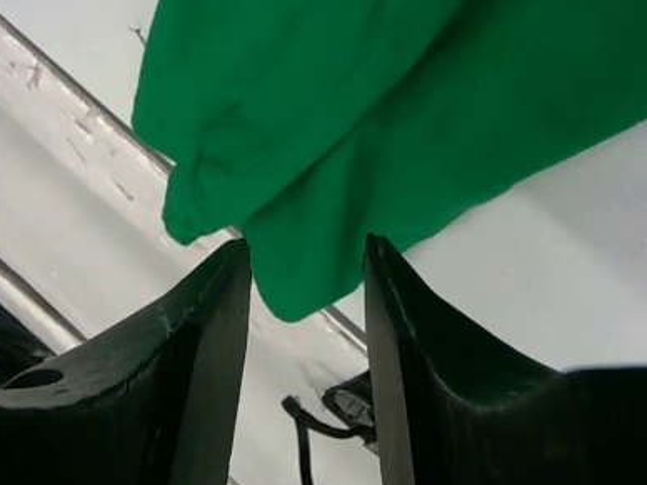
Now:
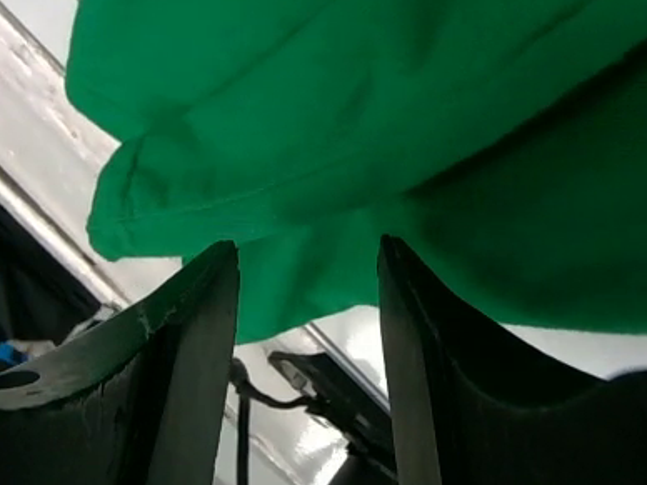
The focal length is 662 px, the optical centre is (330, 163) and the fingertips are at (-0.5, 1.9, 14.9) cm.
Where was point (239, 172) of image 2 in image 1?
[290, 119]
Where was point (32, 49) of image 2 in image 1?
[97, 115]
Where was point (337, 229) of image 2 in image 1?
[380, 145]
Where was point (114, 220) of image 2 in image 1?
[186, 201]
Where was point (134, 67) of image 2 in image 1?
[199, 70]
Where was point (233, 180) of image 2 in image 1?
[286, 127]
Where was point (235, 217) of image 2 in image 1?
[291, 156]
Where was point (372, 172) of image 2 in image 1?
[396, 45]
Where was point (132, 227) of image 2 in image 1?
[203, 203]
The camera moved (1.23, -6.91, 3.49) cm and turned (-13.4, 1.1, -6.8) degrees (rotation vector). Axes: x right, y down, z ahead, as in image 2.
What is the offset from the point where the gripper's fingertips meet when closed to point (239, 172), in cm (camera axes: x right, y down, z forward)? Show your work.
Same point in image 1: (290, 119)
Lens distortion: small
Corrected for the turn = (290, 119) rotated by (13.4, -1.1, 6.8) degrees = (290, -47)
Disparity in y = -47 − 172 = -219 px
Pixels from centre = -47 − 163 = -210 px
Depth = (focal length × move down − pixels from centre × move ahead) ÷ disparity = (662 × (-6.91) − (-210) × 3.49) ÷ (-219) = (-4574.42 − (-732.9)) ÷ (-219) = -3841.52 ÷ (-219) = 17.5 cm
Right of the camera = (x − centre x) × depth ÷ focal length = (239 − 330) × 17.5 ÷ 662 = -2.4 cm
Down from the camera = (y − centre y) × depth ÷ focal length = (172 − 163) × 17.5 ÷ 662 = 0.2 cm
From the fingertips = (right, down, depth) − fingertips = (-2.4, 0.2, 17.5) − (-0.5, 1.9, 14.9) = (-1.9, -1.7, 2.6) cm
Between the fingers? no
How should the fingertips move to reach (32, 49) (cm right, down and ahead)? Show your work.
Same point in image 1: (97, 115)
Lens distortion: small
Corrected for the turn = (97, 115) rotated by (13.4, -1.1, 6.8) degrees = (88, -77)
Disparity in y = -77 − 49 = -126 px
Pixels from centre = -77 − 163 = -240 px
Depth = (focal length × move down − pixels from centre × move ahead) ÷ disparity = (662 × (-6.91) − (-240) × 3.49) ÷ (-126) = (-4574.42 − (-837.6)) ÷ (-126) = -3736.82 ÷ (-126) = 29.7 cm
Right of the camera = (x − centre x) × depth ÷ focal length = (32 − 330) × 29.7 ÷ 662 = -13.4 cm
Down from the camera = (y − centre y) × depth ÷ focal length = (49 − 163) × 29.7 ÷ 662 = -5.1 cm
From the fingertips = (right, down, depth) − fingertips = (-13.4, -5.1, 29.7) − (-0.5, 1.9, 14.9) = (-12.9, -7.0, 14.8) cm
Between the fingers? no
